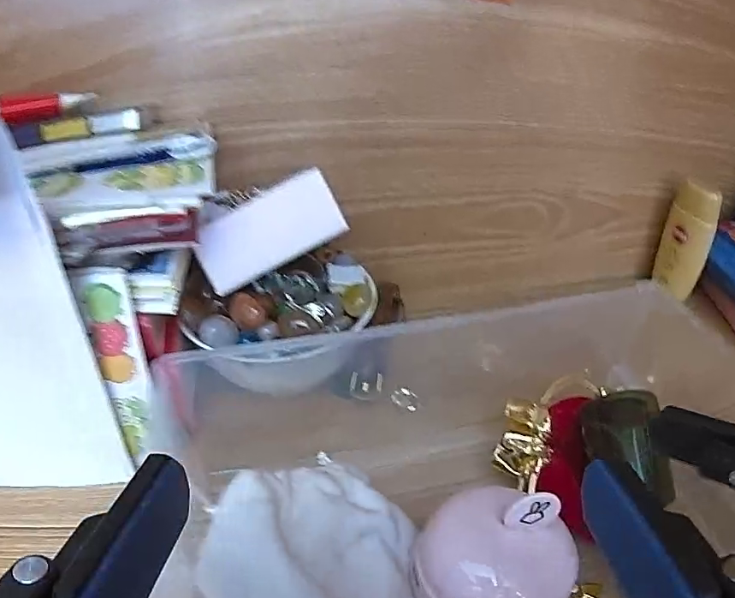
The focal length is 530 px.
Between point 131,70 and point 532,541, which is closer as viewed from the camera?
point 532,541

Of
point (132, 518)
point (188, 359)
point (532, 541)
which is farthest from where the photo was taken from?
point (188, 359)

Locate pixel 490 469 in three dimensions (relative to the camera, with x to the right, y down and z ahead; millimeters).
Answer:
(61, 85, 247)

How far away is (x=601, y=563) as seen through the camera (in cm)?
19.9

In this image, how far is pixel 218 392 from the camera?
0.215 m

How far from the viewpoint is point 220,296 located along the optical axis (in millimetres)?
253

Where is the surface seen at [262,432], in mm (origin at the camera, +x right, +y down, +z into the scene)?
(-50, 62, 238)

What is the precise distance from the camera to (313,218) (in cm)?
24.5

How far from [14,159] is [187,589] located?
0.466 ft

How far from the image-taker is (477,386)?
0.261m

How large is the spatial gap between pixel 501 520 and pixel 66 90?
0.299 m

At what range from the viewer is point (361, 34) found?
0.269 meters

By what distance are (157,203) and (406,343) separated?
0.119m

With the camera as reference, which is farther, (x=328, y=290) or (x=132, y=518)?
(x=328, y=290)

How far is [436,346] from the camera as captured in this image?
233 mm

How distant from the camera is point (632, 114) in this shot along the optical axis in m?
0.331

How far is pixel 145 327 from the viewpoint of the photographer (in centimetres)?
21.1

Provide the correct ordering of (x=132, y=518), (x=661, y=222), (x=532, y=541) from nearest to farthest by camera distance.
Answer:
1. (x=132, y=518)
2. (x=532, y=541)
3. (x=661, y=222)

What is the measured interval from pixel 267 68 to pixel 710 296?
389 millimetres

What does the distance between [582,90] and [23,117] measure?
0.335 m

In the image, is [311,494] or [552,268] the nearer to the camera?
[311,494]

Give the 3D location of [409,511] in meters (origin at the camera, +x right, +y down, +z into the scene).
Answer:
(0.019, 0.097, 0.226)

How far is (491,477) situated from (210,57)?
0.264m
